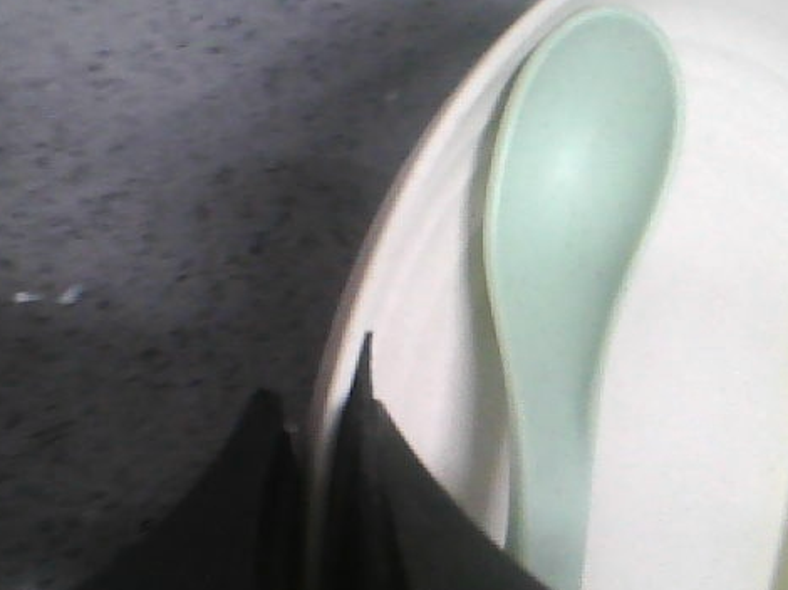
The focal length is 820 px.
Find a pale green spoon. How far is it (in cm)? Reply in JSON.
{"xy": [594, 106], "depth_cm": 17.7}
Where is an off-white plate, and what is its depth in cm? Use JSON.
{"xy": [710, 431], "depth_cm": 20.1}
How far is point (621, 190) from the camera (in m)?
0.18
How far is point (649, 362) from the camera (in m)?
0.19
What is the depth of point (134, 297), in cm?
17.5
